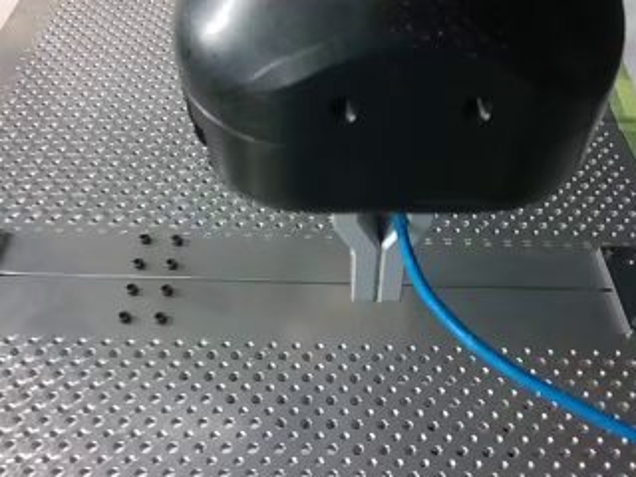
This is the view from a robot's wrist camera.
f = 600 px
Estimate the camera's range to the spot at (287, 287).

22 inches

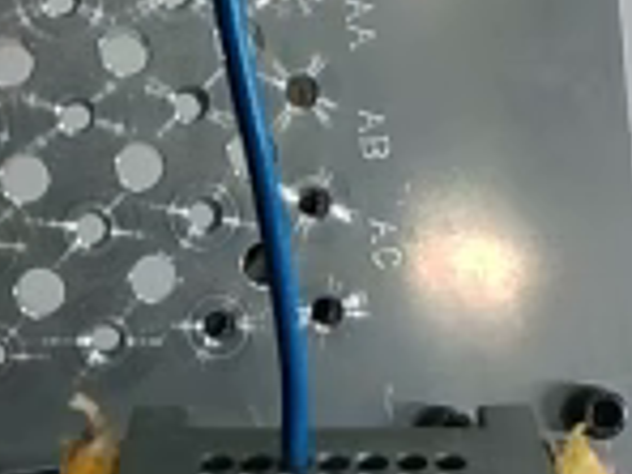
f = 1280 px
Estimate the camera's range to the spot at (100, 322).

9 inches

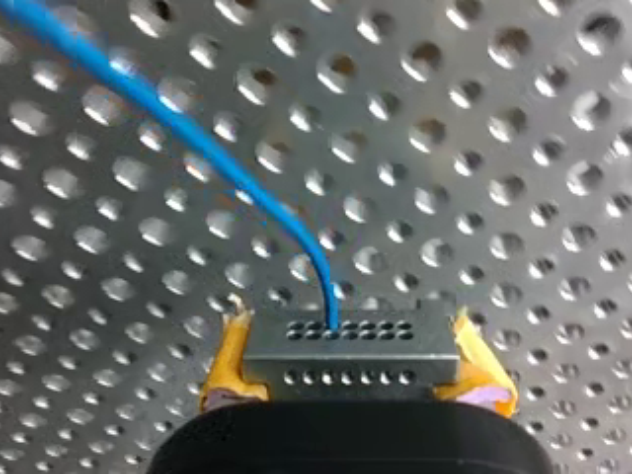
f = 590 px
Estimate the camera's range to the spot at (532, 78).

6 inches

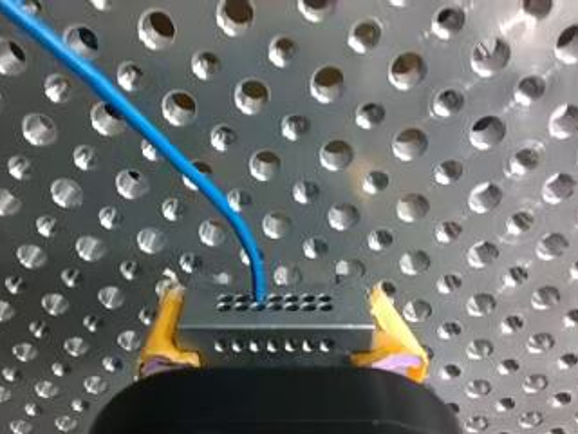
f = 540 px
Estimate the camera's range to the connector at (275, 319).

4 inches

